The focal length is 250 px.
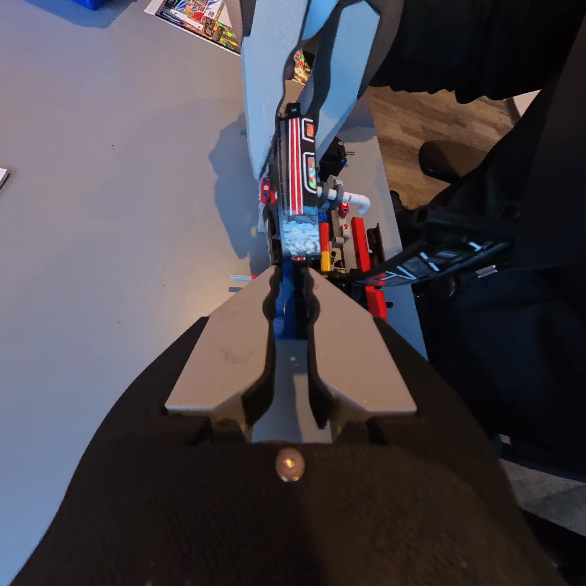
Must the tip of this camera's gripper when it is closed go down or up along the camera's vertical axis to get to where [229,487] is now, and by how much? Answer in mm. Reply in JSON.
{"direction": "down", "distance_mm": 52}

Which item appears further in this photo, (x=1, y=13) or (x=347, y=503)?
(x=1, y=13)

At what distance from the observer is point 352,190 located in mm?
287

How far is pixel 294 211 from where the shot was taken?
0.14 metres

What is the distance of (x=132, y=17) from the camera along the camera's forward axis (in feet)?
0.87

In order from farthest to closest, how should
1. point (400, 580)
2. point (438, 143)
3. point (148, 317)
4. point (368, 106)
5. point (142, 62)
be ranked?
point (438, 143)
point (368, 106)
point (142, 62)
point (148, 317)
point (400, 580)

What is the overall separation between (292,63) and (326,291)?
0.18m

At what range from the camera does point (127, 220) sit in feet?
0.63

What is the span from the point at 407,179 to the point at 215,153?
5.050ft

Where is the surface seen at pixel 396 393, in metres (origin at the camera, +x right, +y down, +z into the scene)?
(0.028, 0.028, 0.068)

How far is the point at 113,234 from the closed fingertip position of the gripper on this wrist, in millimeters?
143

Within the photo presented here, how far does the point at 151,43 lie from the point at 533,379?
20.11 inches

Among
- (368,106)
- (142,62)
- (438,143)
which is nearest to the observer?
(142,62)

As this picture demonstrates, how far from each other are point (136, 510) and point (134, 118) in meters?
0.29

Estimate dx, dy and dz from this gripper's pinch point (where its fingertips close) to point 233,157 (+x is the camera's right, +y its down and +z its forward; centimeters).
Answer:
(-6.0, -12.2, 9.5)

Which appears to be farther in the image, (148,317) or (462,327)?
(462,327)

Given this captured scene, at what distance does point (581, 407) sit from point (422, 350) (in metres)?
0.13

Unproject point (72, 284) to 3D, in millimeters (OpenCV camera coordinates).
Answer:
(-150, -6, 167)

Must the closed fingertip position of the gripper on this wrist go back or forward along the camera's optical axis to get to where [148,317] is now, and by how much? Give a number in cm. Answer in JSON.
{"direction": "forward", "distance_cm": 2.3}

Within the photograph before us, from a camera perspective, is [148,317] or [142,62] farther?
[142,62]

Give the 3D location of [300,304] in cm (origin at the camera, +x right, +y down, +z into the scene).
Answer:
(0.5, 0.7, 15.4)

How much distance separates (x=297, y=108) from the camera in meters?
0.14

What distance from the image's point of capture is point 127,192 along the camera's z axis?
20.0 cm

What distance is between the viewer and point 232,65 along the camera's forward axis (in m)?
0.29

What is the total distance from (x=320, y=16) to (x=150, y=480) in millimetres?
228

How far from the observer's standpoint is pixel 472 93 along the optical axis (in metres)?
0.32

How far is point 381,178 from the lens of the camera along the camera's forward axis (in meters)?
0.31
